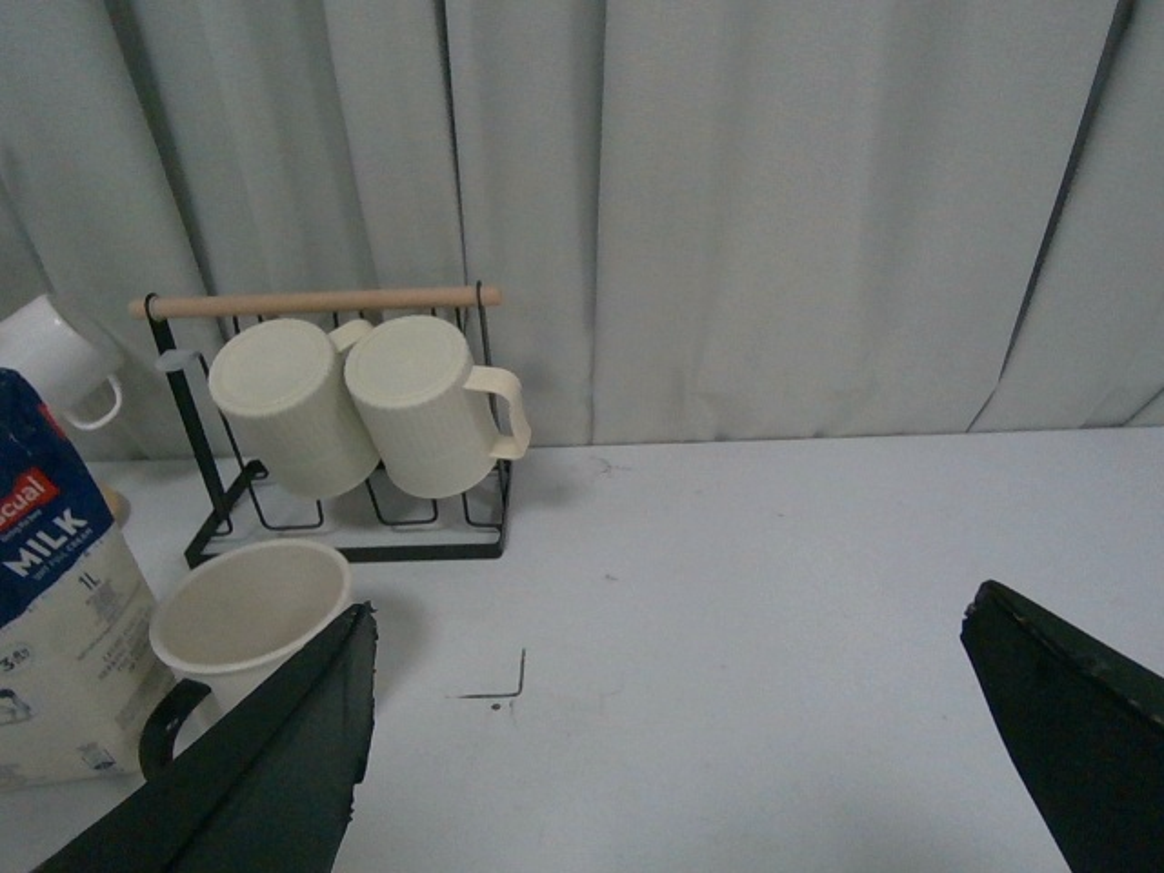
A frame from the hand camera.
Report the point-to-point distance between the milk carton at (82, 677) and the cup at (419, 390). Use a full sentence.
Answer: The milk carton at (82, 677) and the cup at (419, 390) sit about 209 millimetres from each other.
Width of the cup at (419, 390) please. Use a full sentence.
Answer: To grasp the cup at (419, 390), the gripper must open about 87 millimetres.
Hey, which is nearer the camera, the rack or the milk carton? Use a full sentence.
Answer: The nearer to the camera, of the rack and the milk carton, is the milk carton.
